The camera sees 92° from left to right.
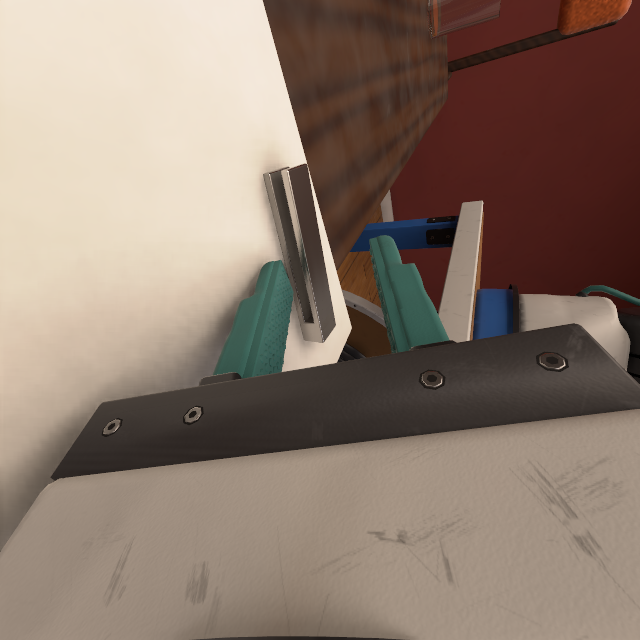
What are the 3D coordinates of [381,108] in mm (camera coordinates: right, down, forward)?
(60, -207, 303)

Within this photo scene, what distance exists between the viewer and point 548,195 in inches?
86.72

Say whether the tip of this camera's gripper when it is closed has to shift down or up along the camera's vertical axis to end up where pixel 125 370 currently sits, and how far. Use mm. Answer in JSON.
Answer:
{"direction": "down", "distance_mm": 41}

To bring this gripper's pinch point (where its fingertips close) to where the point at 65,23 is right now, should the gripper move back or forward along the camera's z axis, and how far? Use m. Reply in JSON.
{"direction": "back", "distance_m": 0.076}

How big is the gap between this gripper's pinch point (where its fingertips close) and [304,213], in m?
0.03

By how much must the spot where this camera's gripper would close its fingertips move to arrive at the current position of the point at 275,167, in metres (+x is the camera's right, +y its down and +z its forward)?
(-0.026, -0.049, 0.001)

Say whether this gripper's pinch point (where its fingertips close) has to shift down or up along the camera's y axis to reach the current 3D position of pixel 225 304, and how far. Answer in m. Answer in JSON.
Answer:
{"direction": "down", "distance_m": 0.019}

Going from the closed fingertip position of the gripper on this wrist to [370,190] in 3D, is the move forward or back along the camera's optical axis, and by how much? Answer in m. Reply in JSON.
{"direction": "forward", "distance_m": 0.138}

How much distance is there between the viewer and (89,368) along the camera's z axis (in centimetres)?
8.5

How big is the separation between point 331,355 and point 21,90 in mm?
194

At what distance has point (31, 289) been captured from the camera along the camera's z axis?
0.237 feet

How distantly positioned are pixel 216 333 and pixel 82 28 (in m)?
0.09

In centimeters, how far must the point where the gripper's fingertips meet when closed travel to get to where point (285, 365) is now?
6.1

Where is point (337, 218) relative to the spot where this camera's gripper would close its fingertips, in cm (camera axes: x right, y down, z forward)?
(0.9, -5.0, 7.9)

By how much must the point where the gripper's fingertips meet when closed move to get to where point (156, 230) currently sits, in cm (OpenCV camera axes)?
(-5.7, -0.3, -5.2)

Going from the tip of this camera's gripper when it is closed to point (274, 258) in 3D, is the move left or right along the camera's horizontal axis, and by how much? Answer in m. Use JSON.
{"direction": "left", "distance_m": 0.027}

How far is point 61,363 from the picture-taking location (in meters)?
0.08

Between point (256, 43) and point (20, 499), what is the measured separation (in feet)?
0.58

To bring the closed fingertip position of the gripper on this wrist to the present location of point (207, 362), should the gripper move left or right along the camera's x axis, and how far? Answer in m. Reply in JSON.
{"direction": "left", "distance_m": 0.049}

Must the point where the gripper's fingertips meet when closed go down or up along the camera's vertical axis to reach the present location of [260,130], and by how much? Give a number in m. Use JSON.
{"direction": "up", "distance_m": 0.060}
